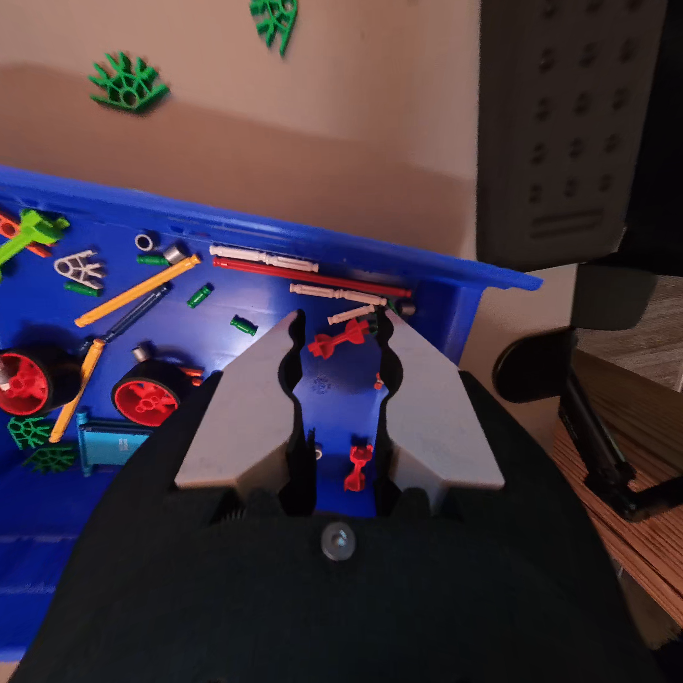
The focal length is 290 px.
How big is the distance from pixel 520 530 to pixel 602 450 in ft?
0.921

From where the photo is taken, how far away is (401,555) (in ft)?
0.155

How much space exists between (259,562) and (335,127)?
20.2 cm

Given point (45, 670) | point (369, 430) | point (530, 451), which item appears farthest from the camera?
point (369, 430)

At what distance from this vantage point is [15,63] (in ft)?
0.462

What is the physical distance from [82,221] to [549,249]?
287mm

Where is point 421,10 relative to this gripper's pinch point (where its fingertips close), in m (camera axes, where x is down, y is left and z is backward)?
(-0.163, -0.043, -0.003)

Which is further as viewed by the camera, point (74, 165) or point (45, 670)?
point (74, 165)

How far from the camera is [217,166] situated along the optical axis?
0.547 ft

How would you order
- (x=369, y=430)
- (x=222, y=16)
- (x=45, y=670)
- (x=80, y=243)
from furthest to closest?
1. (x=369, y=430)
2. (x=80, y=243)
3. (x=222, y=16)
4. (x=45, y=670)

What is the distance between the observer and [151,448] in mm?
69

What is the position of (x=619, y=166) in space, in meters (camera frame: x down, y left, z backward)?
(-0.108, -0.172, -0.177)

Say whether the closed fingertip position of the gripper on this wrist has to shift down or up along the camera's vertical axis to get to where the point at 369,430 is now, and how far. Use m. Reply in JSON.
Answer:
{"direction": "down", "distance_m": 0.090}

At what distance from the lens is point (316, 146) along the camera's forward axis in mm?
170

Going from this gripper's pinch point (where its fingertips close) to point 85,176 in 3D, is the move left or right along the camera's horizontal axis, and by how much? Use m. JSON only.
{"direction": "left", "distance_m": 0.143}

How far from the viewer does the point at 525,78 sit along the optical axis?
155mm

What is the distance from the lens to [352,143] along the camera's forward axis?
17.2 cm

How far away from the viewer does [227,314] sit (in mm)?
193

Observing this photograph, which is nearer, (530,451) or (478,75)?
(530,451)

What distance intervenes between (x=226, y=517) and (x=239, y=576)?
0.018 m

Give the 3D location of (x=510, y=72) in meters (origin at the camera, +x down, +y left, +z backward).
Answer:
(-0.146, -0.092, -0.155)

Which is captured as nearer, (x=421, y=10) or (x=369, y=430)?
(x=421, y=10)

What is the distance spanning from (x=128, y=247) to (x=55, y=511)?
180mm

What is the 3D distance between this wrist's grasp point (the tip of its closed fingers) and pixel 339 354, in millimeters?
67

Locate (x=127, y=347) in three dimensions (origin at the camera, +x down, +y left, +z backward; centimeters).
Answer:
(0.4, 14.3, -19.2)

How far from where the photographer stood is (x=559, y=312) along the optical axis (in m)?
0.229

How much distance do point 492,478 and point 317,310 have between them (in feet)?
0.510
